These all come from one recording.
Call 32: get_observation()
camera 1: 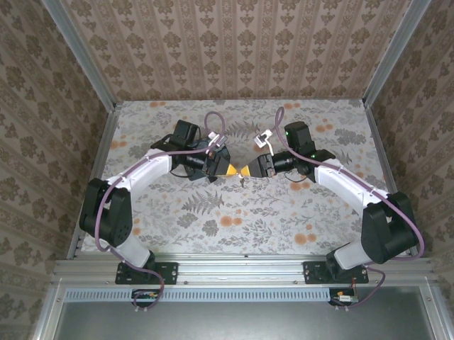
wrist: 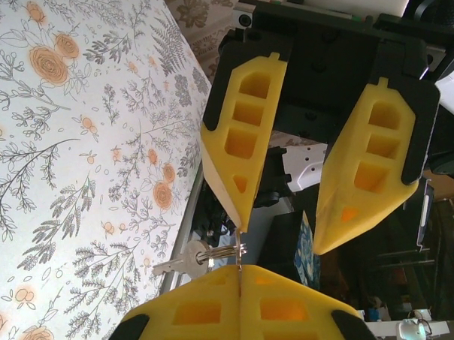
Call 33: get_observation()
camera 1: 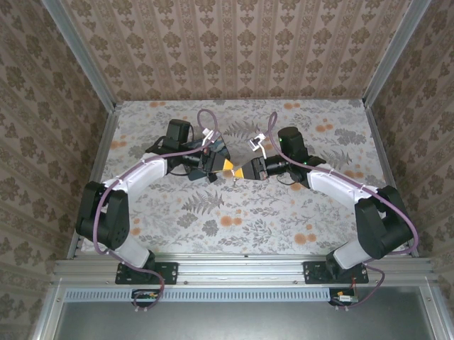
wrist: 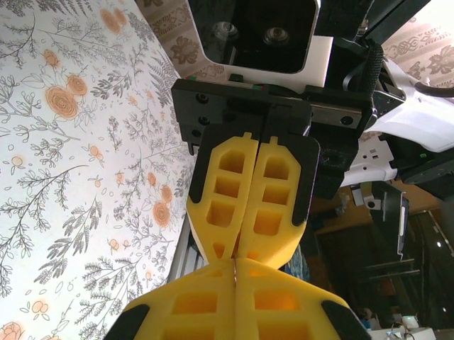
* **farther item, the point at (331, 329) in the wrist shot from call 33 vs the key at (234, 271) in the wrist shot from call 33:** The key at (234, 271) in the wrist shot from call 33
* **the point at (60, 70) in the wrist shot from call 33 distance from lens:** 33.1 cm
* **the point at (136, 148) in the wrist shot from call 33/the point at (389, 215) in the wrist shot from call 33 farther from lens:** The point at (389, 215) in the wrist shot from call 33
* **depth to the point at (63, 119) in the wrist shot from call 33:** 31.4 cm
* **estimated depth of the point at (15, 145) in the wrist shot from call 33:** 25.7 cm
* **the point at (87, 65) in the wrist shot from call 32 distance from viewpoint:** 34.6 cm
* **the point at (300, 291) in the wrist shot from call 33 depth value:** 6.8 cm
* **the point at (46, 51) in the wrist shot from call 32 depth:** 30.1 cm
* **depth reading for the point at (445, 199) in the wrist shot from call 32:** 370.1 cm
